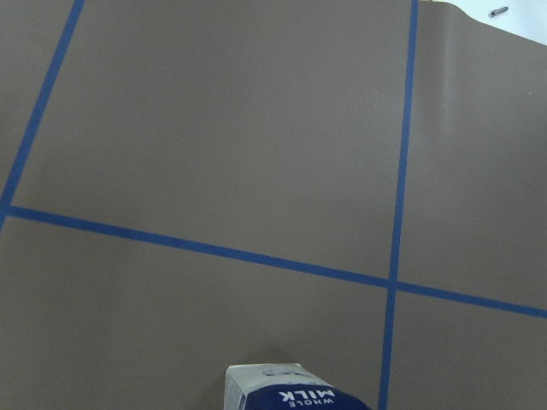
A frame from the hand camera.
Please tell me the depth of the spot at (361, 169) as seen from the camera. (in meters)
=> about 0.470 m
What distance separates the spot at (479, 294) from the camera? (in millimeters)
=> about 471 mm
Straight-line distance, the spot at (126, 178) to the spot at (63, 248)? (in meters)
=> about 0.088 m
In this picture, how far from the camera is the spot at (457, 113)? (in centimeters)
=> about 52.4 cm
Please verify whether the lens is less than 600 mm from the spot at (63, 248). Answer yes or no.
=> yes
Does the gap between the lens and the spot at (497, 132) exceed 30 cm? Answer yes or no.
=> yes
